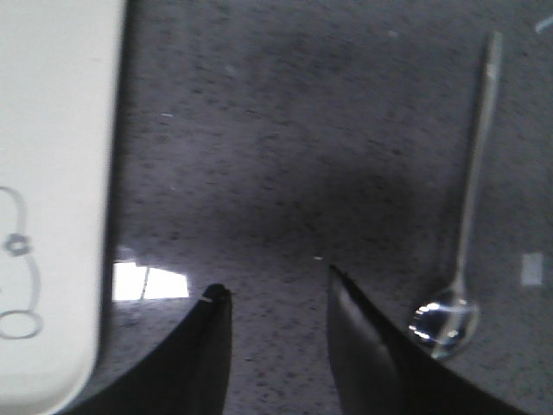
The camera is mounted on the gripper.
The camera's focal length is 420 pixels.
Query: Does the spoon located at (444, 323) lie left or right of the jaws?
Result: Easy: right.
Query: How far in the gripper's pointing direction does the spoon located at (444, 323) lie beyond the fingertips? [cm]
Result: 9.6 centimeters along the approach axis.
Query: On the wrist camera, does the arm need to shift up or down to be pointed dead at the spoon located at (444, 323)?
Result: It has to go down to point at the spoon located at (444, 323).
